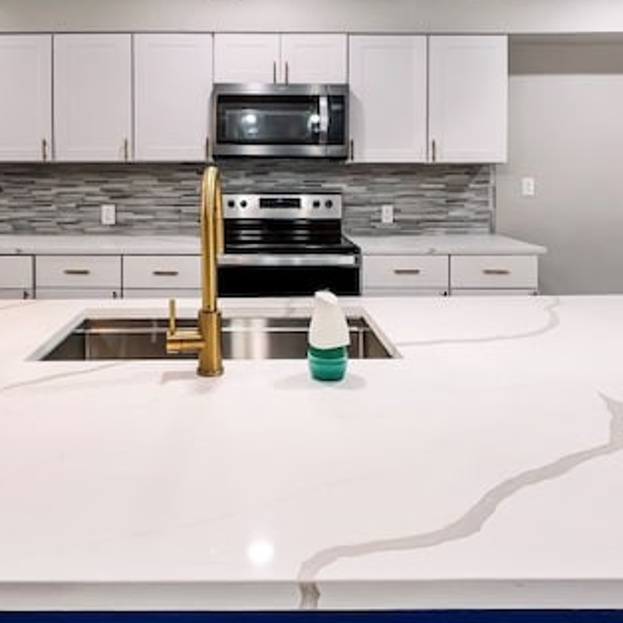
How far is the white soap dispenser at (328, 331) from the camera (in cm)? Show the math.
Opposite edges: (330, 291), (327, 383)
Actual span ~ 14.9 cm
Span in pixels = sqrt((330 - 327)**2 + (383 - 291)**2) = 92 px
Focal length ~ 730 px
Depth = focal length * actual span / span in pixels = 730 * 14.9 / 92 = 118.2 cm
